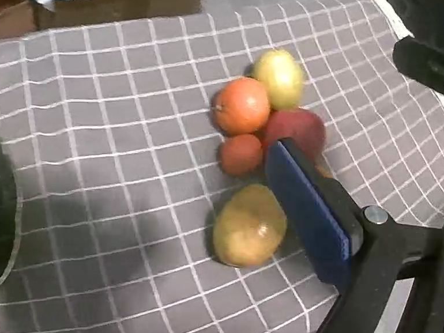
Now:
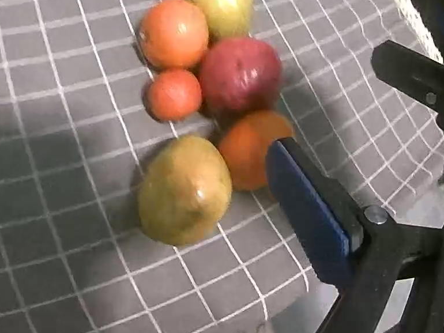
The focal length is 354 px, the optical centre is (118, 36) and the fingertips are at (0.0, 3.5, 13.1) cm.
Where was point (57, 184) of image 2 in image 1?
[149, 222]
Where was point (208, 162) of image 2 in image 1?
[267, 204]
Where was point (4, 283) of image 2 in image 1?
[103, 299]
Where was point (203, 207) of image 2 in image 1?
[262, 239]
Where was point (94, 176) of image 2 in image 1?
[178, 216]
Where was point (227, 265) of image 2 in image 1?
[280, 286]
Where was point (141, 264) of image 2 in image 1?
[212, 285]
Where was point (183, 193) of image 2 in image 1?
[246, 228]
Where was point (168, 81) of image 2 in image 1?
[236, 143]
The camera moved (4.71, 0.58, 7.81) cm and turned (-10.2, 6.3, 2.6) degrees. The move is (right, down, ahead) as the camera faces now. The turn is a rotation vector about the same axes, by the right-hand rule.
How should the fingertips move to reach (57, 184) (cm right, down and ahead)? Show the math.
In image 1: (149, 222)
Lens distortion: too large to triangulate
Depth by eye ≈ 25.0 cm
Right of the camera ≈ -4.6 cm
Down from the camera ≈ 11.3 cm
Offset = (right, down, depth) − fingertips = (-4.6, 11.3, 25.0) − (0.0, 3.5, 13.1) = (-4.6, 7.8, 11.9) cm
Is that point where the fingertips would close? no
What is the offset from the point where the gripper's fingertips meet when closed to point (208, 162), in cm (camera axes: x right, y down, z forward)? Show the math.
In image 1: (267, 204)
Lens distortion: too large to triangulate
Depth by eye ≈ 21.9 cm
Right of the camera ≈ 6.0 cm
Down from the camera ≈ 8.4 cm
Offset = (right, down, depth) − fingertips = (6.0, 8.4, 21.9) − (0.0, 3.5, 13.1) = (6.0, 4.9, 8.8) cm
Is that point where the fingertips would close? no
